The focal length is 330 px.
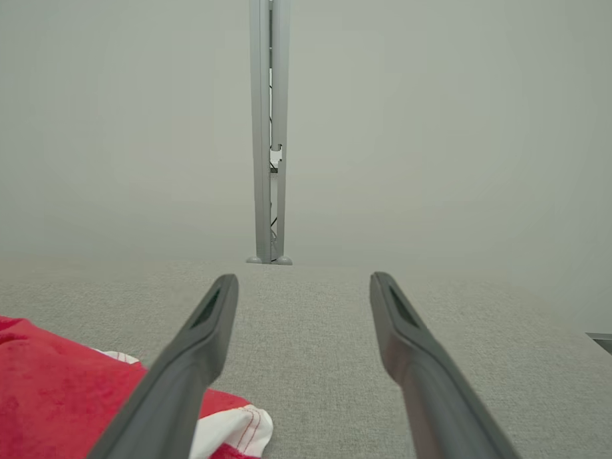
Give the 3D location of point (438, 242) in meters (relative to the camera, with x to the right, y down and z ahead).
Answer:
(0.309, 0.031, 0.772)

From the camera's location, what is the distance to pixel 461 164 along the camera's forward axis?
2.337 ft

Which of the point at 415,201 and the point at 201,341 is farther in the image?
the point at 415,201

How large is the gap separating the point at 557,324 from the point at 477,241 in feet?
1.297

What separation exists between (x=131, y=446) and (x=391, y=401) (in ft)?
0.795

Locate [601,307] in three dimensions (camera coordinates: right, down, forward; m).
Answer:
(0.751, 0.198, 0.810)

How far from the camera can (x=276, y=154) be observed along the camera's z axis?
0.721 m

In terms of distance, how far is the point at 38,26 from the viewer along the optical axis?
62.8 centimetres

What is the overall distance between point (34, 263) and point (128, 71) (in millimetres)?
419

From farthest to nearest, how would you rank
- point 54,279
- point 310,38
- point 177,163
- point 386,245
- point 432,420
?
point 386,245
point 177,163
point 310,38
point 54,279
point 432,420

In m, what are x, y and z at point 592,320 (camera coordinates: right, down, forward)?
(0.743, 0.237, 0.825)

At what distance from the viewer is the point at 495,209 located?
0.741m

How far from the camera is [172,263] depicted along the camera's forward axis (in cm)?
46.8

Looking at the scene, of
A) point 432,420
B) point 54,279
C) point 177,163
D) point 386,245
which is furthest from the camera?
point 386,245

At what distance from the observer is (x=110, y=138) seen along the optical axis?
696 mm

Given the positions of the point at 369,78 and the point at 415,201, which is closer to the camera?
the point at 369,78

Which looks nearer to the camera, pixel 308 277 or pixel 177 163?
pixel 308 277

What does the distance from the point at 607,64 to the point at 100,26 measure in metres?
0.977

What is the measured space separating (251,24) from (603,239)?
89.6cm

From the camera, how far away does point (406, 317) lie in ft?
0.286

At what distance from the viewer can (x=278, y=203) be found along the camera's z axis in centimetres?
75.5

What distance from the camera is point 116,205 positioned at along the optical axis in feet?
2.436

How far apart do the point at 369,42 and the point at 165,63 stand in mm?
398
